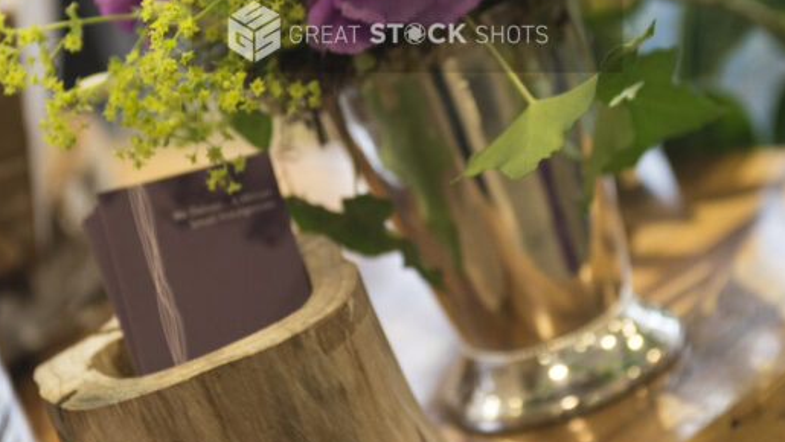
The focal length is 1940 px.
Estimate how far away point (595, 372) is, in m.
0.616
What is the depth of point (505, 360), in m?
0.623
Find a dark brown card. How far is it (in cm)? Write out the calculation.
Pixel: (195, 264)
Opposite edges: (105, 288), (293, 235)
Apparent size = sqrt((293 - 105)^2 + (288 - 235)^2) = 195 px
Real size ≈ 5.4 cm
Distance from the camera = focal length * real size / apparent size = 1940 * 5.4 / 195 = 53.7 cm
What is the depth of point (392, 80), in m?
0.574
